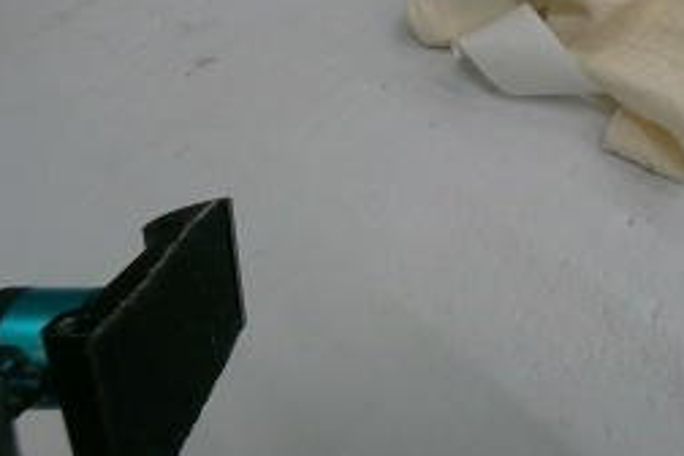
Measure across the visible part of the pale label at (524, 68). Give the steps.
Physical span ≈ 2.8 cm
Edge pixels: (502, 91), (556, 38)
Span in pixels = sqrt((556 - 502)^2 + (91 - 38)^2) = 76 px
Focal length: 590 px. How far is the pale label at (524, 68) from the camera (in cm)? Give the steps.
Distance = focal length * physical span / span in pixels = 590 * 2.8 / 76 = 21.7 cm
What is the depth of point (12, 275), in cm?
18.3
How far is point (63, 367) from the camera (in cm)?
6.2
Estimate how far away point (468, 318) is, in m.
0.164
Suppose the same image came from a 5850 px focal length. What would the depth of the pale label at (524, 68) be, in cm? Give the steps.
Distance = focal length * physical span / span in pixels = 5850 * 2.8 / 76 = 215.5 cm
